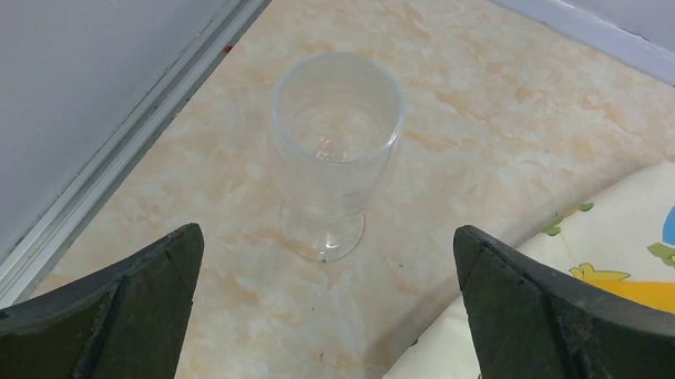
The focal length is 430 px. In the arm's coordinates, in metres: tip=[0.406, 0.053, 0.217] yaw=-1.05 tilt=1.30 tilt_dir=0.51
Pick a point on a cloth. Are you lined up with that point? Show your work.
Cloth: at (616, 236)
Spot straight below the gripper: (315, 315)
Offset right in the picture ≈ 0.220 m
Offset up in the picture ≈ 0.052 m
Picture right, in the arm's axes = (cos(yaw), sin(yaw)) = (cos(-1.05), sin(-1.05)) = (0.498, -0.867)
Picture up, in the arm's axes = (-sin(yaw), cos(yaw)) = (0.867, 0.498)
Move = offset right × picture right + offset up × picture up = 0.220 × (0.498, -0.867) + 0.052 × (0.867, 0.498) = (0.155, -0.165) m
New position = tip + move = (0.406, 0.053) + (0.155, -0.165) = (0.561, -0.112) m
Distance to move = √(0.155² + (-0.165)²) = 0.226 m
Lined up (within 0.02 m)? 0.226 ≥ 0.02, so no
